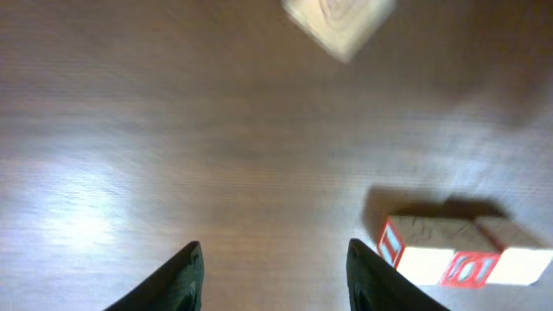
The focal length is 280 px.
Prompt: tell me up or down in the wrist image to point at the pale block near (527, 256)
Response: Down.

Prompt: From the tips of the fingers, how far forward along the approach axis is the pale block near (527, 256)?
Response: 55 millimeters.

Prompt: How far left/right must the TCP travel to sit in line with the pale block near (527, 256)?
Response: Right by 153 millimeters.

